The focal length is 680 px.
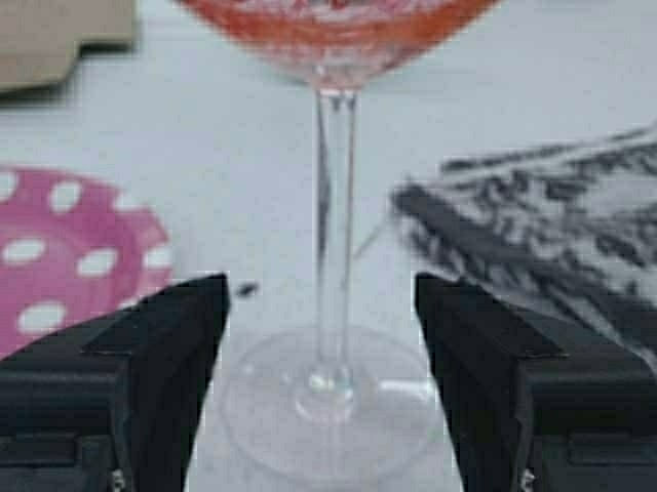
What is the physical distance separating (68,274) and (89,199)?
0.189 ft

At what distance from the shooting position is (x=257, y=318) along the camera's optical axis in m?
0.23

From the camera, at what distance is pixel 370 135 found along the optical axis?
363mm

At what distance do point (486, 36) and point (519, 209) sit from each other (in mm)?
275

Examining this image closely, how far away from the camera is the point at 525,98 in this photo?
0.41m

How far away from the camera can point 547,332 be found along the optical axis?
0.09 m

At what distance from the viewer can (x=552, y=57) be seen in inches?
18.54

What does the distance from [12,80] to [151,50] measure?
108mm

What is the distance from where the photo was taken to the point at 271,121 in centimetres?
38.3

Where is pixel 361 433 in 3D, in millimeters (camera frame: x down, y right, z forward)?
(47, 9, 189)

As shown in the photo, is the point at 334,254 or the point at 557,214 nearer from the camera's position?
the point at 334,254

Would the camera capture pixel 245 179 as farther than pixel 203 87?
No

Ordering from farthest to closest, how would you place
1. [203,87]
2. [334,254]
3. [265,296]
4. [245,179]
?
[203,87], [245,179], [265,296], [334,254]

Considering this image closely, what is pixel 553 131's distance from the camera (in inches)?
14.27

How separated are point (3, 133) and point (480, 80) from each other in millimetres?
286

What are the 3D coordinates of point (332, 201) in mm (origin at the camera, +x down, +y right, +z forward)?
(-16, 0, 172)

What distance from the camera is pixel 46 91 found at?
43.8cm

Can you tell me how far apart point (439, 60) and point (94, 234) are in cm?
28.6

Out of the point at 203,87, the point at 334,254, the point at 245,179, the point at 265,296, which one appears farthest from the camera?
the point at 203,87

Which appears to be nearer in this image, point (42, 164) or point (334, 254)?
point (334, 254)

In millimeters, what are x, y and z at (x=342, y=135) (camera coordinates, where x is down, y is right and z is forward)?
(-31, 3, 162)

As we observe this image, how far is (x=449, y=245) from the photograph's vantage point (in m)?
0.27

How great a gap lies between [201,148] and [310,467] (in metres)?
0.22
